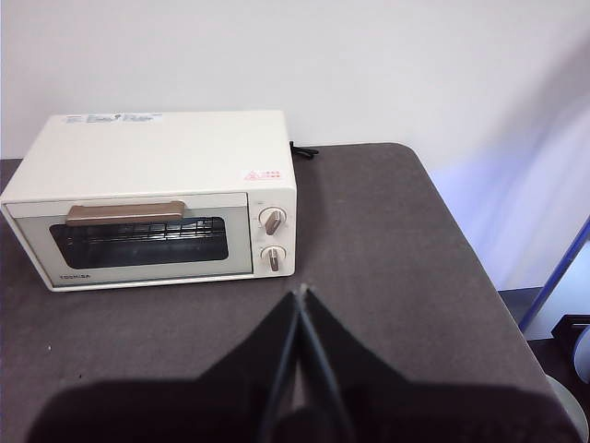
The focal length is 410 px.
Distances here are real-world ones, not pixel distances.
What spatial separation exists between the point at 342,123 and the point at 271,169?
440 millimetres

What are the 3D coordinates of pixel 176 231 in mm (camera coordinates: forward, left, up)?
(569, 172, -15)

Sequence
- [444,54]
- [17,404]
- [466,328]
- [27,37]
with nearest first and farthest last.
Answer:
[17,404] < [466,328] < [27,37] < [444,54]

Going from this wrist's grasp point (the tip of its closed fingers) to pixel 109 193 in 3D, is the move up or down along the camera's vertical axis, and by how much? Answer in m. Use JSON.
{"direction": "up", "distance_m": 0.058}

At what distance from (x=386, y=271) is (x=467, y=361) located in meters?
0.183

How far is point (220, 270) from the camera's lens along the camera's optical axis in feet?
2.061

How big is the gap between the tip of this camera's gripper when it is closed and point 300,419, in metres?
0.090

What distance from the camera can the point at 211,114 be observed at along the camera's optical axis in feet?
2.147

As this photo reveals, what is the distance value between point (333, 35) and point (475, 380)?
25.33 inches

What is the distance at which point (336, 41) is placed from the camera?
812 mm

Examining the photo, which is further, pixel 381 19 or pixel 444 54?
pixel 444 54

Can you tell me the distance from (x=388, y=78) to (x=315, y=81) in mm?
158

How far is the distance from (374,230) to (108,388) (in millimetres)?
736

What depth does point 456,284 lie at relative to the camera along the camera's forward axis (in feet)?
2.265

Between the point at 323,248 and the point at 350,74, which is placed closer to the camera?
the point at 323,248

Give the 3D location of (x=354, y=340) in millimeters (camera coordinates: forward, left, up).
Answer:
(95, -12, -27)

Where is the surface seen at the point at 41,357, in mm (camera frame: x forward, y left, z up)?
(557, 348, -184)

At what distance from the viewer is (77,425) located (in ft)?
0.171

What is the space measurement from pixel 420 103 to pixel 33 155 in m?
0.756

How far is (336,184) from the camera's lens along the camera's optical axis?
34.34 inches

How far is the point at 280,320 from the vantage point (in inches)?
4.16

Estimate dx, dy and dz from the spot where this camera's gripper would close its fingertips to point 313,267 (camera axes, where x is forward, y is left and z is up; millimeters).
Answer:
(568, -20, -54)

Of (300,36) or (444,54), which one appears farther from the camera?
(444,54)

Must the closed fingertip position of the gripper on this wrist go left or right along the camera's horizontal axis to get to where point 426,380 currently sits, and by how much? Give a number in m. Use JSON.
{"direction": "right", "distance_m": 0.168}

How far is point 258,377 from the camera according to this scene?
80 mm

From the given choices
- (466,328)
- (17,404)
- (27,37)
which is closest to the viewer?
(17,404)

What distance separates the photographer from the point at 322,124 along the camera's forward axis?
940 millimetres
